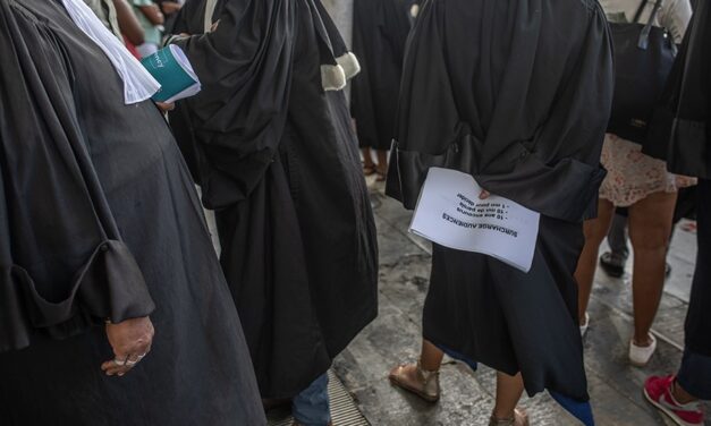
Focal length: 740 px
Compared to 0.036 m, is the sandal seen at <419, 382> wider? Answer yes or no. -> yes
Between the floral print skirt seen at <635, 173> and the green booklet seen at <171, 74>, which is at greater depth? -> the floral print skirt
